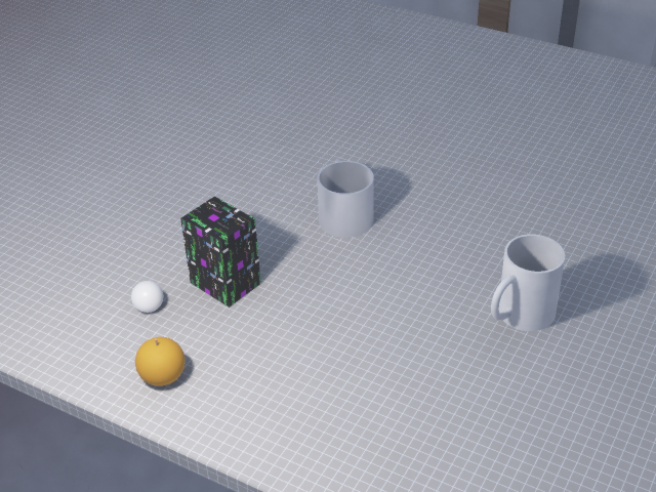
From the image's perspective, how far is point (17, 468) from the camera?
217.8 cm

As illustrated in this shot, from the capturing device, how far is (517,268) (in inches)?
51.19

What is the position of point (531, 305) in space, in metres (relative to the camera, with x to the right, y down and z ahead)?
(0.262, 0.077, 1.329)

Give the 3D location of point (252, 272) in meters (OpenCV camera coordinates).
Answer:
(-0.103, 0.036, 1.413)

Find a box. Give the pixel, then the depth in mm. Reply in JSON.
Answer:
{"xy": [221, 250], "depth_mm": 1340}

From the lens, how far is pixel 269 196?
159.5cm

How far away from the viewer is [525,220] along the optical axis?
5.031ft

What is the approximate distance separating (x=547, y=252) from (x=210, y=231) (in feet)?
1.453

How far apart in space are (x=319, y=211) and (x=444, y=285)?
223mm

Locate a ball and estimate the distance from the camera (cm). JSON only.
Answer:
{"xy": [147, 296], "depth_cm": 137.5}

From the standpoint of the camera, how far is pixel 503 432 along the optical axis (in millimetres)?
1231

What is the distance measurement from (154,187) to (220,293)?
0.979ft

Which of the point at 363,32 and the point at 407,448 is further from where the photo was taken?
the point at 363,32

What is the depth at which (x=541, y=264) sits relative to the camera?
1.373 metres

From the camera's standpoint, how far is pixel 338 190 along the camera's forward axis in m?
1.555

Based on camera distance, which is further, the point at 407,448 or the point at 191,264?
the point at 191,264

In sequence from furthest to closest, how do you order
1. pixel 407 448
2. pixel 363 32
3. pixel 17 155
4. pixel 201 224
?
pixel 363 32, pixel 17 155, pixel 201 224, pixel 407 448

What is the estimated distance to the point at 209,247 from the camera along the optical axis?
135.8cm

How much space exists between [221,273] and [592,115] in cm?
74.3

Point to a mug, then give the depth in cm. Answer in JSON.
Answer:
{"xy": [526, 288], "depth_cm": 131.2}
